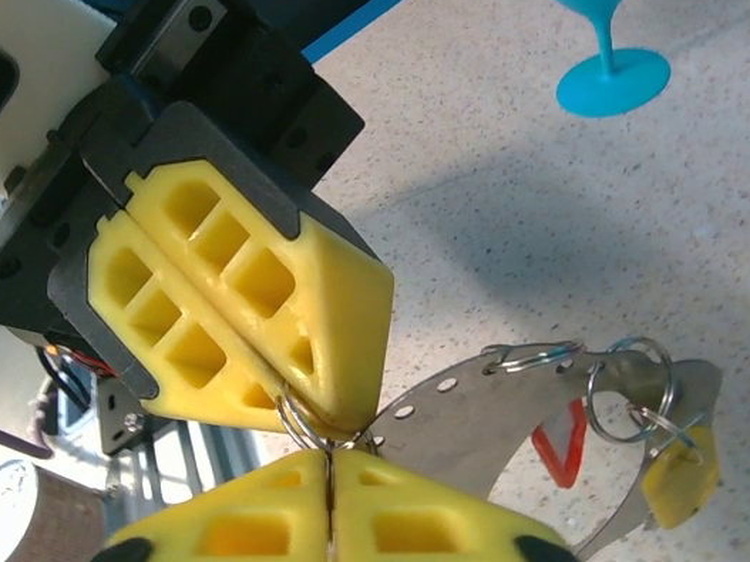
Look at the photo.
- wrist-cam end effector alignment to the keys at (679, 483): right by 0.08 m, then down by 0.02 m
- tool-frame planar end effector move to the teal cup at (598, 10): right by 0.17 m, then up by 0.07 m
- the keys at (679, 483) forward offset from the gripper tips along the approach axis: 0.02 m
